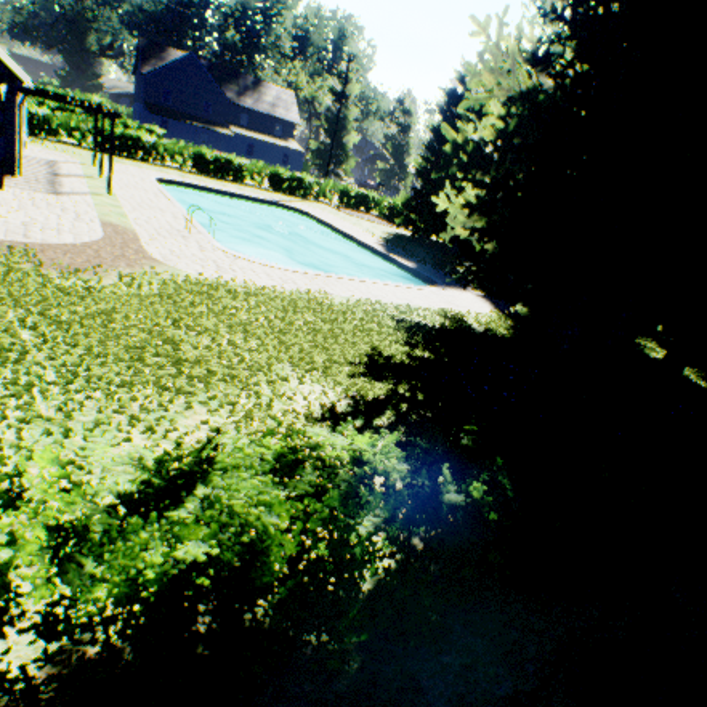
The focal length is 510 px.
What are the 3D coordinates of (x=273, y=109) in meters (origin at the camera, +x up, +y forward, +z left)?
(35.15, 77.42, 11.33)

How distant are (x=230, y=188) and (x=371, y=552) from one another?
37.7m

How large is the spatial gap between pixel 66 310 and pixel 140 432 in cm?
444

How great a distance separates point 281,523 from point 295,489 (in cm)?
46

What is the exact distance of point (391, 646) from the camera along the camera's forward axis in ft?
15.4

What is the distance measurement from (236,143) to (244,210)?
40.2 m

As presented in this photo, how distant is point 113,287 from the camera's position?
477 inches

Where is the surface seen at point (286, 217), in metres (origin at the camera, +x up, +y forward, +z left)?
(9.65, 37.69, 4.68)

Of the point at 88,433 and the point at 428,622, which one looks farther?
the point at 88,433

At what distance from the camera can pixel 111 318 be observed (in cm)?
1044

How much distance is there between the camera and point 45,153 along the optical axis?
30561 millimetres

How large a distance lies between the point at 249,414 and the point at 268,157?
2854 inches

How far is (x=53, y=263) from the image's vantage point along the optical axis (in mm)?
12742

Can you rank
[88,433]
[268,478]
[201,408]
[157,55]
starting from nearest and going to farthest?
[268,478] → [88,433] → [201,408] → [157,55]

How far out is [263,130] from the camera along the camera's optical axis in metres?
77.3

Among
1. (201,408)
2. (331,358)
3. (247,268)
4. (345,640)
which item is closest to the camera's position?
(345,640)

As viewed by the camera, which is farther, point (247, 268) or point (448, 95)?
point (448, 95)

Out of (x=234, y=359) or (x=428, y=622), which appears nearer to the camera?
(x=428, y=622)

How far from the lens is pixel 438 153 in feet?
120

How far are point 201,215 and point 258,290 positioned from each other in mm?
23294

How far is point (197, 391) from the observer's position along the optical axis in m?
8.50

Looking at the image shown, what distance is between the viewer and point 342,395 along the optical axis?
9.68 meters

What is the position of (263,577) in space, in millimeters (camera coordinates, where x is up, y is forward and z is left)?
(-1549, 3557, 611)
